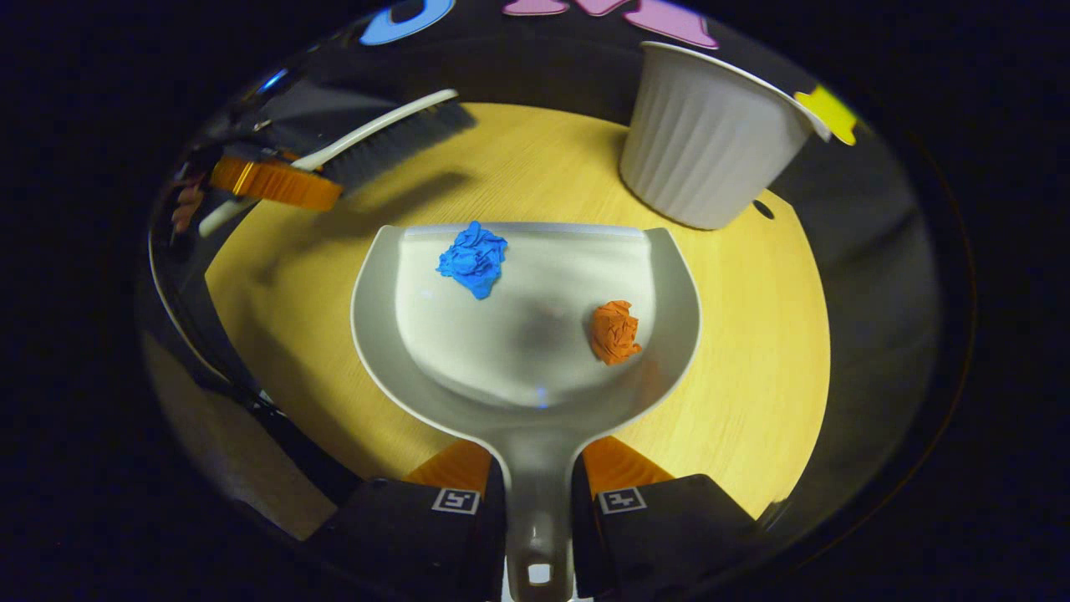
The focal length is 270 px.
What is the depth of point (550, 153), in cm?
31.7
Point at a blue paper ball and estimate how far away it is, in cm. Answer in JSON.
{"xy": [472, 257], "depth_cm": 16.0}
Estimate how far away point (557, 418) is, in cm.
13.2
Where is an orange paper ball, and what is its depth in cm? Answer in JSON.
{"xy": [614, 331], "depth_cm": 15.1}
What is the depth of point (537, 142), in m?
0.333
